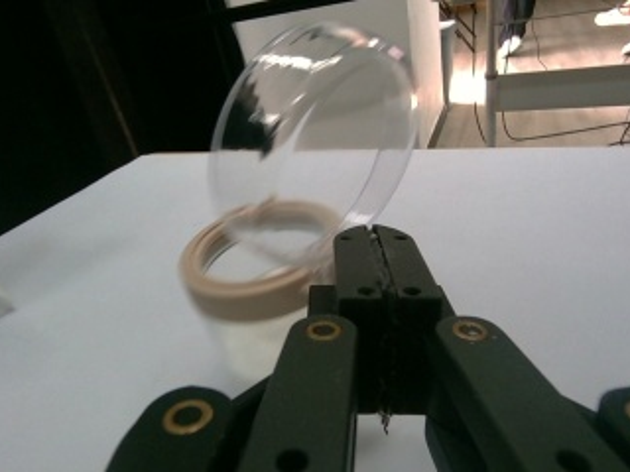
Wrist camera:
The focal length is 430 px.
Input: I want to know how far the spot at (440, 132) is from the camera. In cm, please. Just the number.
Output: 223
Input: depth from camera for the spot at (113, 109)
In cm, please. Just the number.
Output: 143
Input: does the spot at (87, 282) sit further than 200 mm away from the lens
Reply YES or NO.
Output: YES.
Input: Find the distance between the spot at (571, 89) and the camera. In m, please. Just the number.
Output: 1.51
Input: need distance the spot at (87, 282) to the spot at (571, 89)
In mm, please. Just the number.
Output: 1702
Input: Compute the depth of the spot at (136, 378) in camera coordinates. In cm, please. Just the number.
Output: 28
